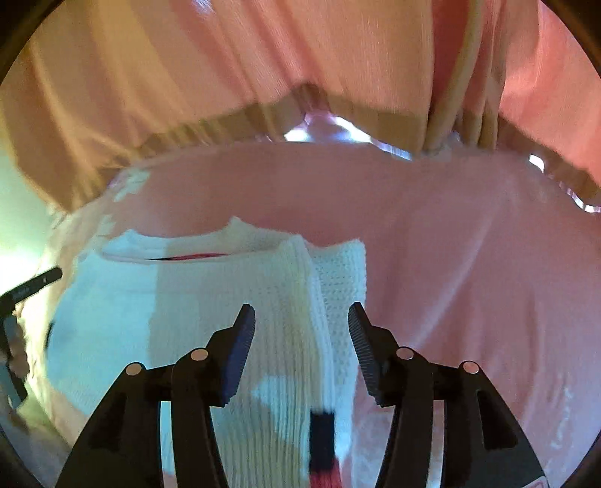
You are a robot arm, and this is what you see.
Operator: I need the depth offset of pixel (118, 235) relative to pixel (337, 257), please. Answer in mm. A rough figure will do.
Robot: 114mm
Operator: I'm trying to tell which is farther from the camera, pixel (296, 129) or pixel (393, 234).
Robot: pixel (296, 129)
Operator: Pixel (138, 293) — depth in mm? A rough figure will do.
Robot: 258mm
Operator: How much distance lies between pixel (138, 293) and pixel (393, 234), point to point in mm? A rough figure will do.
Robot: 339mm
